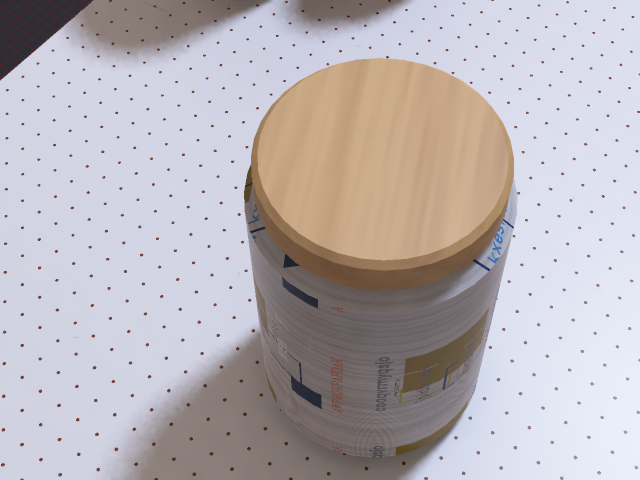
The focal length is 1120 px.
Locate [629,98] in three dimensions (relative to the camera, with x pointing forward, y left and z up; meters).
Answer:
(0.506, -0.140, 0.064)

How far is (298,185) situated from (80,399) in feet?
0.53

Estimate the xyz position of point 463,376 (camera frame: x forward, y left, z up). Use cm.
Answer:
(38.1, -4.9, -4.6)

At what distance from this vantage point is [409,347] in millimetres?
337

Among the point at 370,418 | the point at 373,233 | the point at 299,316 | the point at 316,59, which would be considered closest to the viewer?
the point at 373,233

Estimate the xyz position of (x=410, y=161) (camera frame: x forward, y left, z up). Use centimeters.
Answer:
(32.1, -2.6, 2.2)

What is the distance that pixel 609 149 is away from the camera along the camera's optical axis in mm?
491

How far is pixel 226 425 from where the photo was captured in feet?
1.39

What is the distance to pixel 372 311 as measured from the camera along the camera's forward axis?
31.7cm

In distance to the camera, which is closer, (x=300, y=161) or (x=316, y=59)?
(x=300, y=161)

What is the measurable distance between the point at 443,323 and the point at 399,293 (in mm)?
23

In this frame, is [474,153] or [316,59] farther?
[316,59]

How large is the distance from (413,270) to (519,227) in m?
0.17

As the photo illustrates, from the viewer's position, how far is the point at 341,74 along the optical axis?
339 mm

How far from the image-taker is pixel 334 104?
333 millimetres

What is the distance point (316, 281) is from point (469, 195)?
0.05 meters

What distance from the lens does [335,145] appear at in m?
0.32

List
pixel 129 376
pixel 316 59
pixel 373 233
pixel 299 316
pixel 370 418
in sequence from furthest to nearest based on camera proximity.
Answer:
1. pixel 316 59
2. pixel 129 376
3. pixel 370 418
4. pixel 299 316
5. pixel 373 233

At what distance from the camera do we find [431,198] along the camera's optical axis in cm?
31.4

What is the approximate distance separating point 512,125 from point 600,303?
0.10m

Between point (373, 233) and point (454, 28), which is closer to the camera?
point (373, 233)

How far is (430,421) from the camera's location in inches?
15.51

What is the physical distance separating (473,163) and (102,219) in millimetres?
207
